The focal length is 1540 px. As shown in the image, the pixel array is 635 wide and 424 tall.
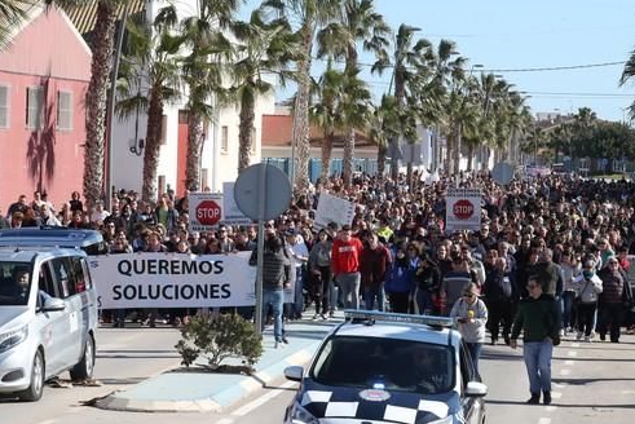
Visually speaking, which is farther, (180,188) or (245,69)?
(180,188)

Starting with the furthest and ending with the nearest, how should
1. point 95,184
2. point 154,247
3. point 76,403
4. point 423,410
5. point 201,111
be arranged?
point 201,111 > point 95,184 > point 154,247 > point 76,403 > point 423,410

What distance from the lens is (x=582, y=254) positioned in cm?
3015

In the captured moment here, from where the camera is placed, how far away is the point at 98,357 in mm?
23277

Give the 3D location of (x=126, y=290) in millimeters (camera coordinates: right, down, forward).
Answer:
(-3391, 1387, 27400)

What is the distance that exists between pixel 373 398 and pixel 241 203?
8277 millimetres

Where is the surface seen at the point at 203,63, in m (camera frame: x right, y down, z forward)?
(-3.74, -4.87, 50.91)

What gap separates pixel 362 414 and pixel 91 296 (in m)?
8.65

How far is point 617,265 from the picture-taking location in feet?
97.2

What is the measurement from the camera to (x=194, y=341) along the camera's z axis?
2024 centimetres

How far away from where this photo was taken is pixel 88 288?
67.5ft

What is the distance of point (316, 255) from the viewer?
31.1m

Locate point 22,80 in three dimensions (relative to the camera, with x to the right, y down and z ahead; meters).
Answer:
(-8.34, -3.71, 43.87)

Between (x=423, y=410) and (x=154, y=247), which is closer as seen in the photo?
(x=423, y=410)

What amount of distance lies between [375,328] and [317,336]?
41.6ft

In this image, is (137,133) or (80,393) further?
(137,133)

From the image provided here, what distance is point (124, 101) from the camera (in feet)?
165

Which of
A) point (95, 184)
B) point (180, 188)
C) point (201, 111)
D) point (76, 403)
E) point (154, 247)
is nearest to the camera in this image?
point (76, 403)

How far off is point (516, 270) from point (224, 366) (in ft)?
32.4

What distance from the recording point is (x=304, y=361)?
2338cm

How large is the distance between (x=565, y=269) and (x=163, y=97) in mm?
22281

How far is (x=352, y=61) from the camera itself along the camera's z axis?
2848 inches

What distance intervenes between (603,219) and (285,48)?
15.9 meters
